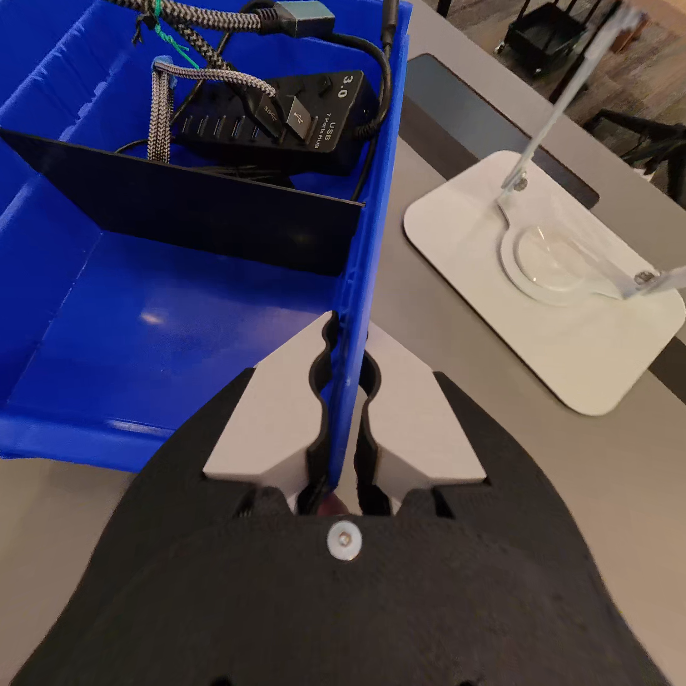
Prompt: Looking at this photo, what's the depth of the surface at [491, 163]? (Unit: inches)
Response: Approximately 11 in

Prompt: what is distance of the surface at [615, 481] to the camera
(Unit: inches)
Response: Approximately 8 in

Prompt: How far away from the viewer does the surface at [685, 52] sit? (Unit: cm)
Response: Approximately 172 cm

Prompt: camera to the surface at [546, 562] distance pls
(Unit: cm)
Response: Approximately 5 cm

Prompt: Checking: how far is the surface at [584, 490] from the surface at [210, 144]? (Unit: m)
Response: Approximately 0.35 m

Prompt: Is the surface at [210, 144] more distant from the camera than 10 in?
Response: No

